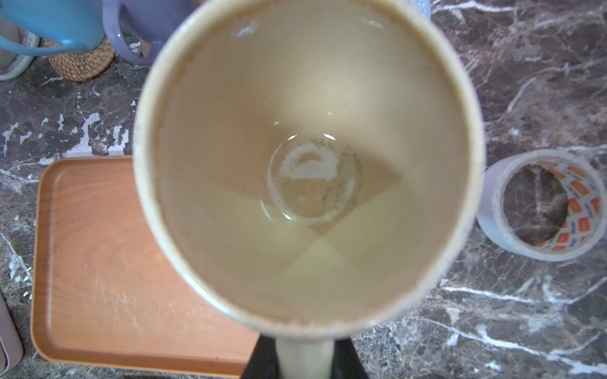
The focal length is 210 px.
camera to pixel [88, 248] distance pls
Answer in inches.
About 10 in.
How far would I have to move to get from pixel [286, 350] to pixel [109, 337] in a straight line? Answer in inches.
About 12 in.
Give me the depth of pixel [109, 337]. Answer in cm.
About 25 cm.
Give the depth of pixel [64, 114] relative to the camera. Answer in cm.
About 28 cm.
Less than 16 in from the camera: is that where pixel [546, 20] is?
Yes.
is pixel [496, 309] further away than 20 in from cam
No.
